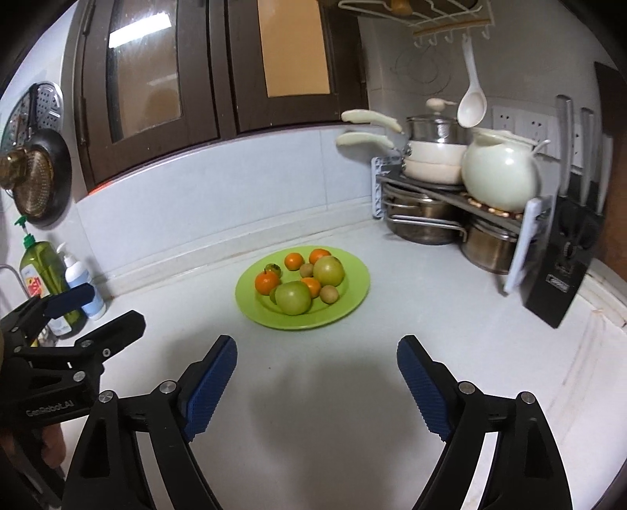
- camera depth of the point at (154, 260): 455 mm
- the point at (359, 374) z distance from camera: 255 mm
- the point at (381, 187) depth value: 560 mm
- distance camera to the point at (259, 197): 499 mm
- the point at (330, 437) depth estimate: 194 mm
